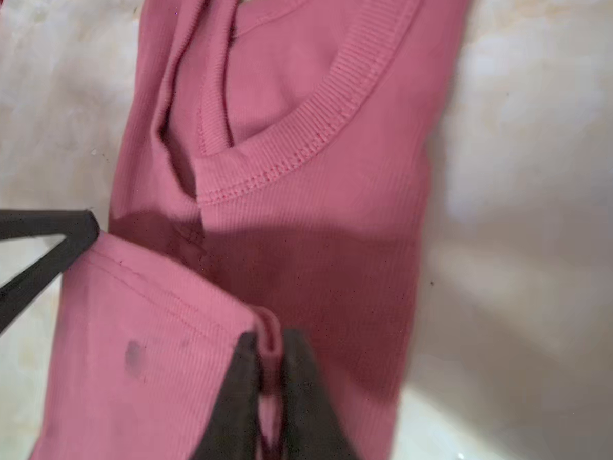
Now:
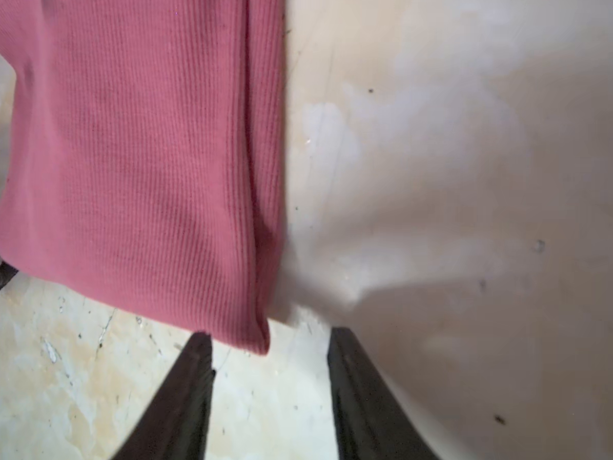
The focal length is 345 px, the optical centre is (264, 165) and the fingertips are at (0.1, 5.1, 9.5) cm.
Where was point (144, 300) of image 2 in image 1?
out of view
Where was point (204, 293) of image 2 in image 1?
out of view
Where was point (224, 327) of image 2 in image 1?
out of view
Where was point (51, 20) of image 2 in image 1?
[132, 381]
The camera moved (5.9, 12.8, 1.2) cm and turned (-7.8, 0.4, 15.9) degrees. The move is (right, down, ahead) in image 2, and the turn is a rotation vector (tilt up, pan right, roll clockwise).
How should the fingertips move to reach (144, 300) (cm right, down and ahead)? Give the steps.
In image 1: out of view, so can't triangulate
Estimated depth ≈ 12.6 cm
Right of the camera ≈ -4.4 cm
Down from the camera ≈ 4.6 cm
Offset = (right, down, depth) − fingertips = (-4.4, 4.6, 12.6) − (0.1, 5.1, 9.5) = (-4.5, -0.5, 3.1) cm
Between the fingers? no
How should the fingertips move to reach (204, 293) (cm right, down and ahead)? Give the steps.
In image 1: out of view, so can't triangulate
Estimated depth ≈ 11.5 cm
Right of the camera ≈ -2.0 cm
Down from the camera ≈ 4.0 cm
Offset = (right, down, depth) − fingertips = (-2.0, 4.0, 11.5) − (0.1, 5.1, 9.5) = (-2.1, -1.1, 2.0) cm
Between the fingers? no
